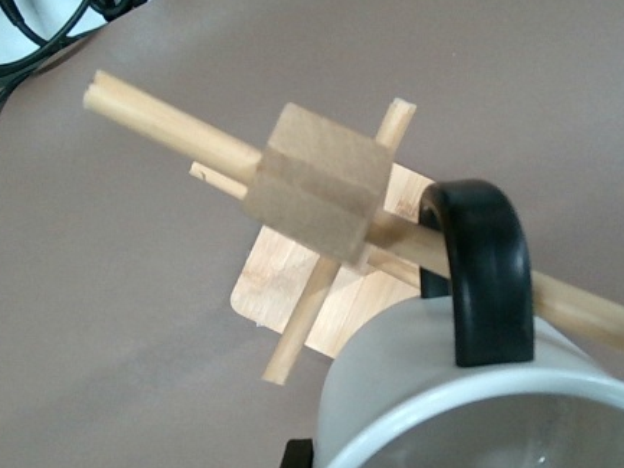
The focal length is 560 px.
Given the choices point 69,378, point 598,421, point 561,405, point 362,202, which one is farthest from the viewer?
point 69,378

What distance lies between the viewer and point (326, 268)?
22.4 centimetres

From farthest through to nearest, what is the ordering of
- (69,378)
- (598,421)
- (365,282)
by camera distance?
(69,378), (365,282), (598,421)

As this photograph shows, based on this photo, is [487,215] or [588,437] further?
[588,437]

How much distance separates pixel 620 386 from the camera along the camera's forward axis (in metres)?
0.103

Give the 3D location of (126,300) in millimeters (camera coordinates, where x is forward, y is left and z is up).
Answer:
(472, 154, -56)

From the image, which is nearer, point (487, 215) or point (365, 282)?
point (487, 215)

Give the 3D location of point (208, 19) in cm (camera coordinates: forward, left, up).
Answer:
(48.5, 8.5, 17.7)

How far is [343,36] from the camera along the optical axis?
0.471 meters

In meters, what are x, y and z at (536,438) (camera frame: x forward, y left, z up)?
(0.186, -0.079, -0.072)

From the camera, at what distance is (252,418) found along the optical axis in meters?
0.452

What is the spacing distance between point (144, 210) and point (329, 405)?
0.361 metres

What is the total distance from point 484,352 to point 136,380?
41.0cm

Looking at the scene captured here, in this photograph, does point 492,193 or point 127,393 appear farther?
point 127,393

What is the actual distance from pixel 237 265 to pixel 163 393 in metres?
0.123

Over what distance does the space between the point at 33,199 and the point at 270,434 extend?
279mm

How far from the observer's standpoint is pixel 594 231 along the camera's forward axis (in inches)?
17.11

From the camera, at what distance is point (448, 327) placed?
0.142 meters

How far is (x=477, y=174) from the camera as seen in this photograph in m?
0.449

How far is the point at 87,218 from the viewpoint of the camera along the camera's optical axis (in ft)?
1.580

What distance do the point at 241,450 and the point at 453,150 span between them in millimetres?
300

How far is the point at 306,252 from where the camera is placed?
0.445 m

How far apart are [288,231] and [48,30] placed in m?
0.473
